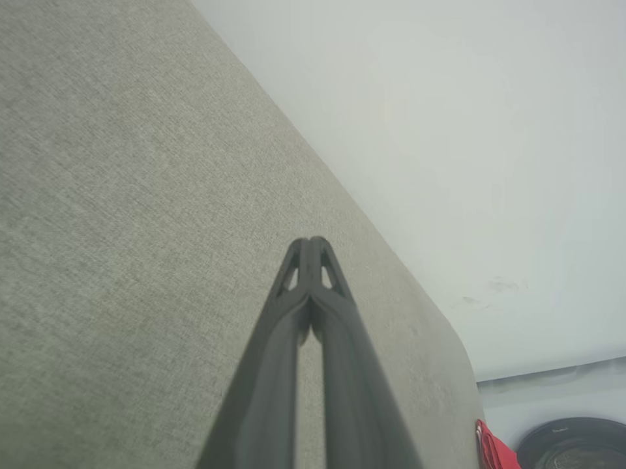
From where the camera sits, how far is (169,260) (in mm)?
187

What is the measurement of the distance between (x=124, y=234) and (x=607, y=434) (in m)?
1.364

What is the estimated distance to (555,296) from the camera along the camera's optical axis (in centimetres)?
84.4

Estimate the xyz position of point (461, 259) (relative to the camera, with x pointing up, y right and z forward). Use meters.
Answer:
(-0.062, 0.372, 0.790)

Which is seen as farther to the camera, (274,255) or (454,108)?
(454,108)

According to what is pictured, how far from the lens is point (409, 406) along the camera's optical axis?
1.127ft

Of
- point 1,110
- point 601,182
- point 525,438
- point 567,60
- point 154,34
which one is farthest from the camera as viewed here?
point 525,438

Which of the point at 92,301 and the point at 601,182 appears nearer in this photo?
the point at 92,301

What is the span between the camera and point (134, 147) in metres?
0.196

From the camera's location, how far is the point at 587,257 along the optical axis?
0.745m

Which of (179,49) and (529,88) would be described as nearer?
(179,49)

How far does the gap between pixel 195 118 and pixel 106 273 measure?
0.145m

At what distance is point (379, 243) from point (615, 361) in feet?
3.695

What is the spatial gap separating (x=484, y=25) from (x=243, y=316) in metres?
0.550

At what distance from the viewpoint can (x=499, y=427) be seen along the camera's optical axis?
1.050 m

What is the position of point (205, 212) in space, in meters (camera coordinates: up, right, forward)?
(0.015, -0.074, 0.220)

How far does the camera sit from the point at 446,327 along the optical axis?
0.609 metres

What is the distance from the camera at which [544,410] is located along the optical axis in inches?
39.28

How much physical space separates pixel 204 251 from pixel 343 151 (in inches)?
18.83

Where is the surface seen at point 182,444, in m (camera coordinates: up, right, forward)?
(-0.104, -0.065, 0.160)

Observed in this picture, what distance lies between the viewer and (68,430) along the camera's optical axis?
12.9 centimetres

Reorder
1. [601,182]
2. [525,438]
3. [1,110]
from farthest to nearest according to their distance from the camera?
[525,438], [601,182], [1,110]

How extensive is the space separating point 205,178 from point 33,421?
161mm
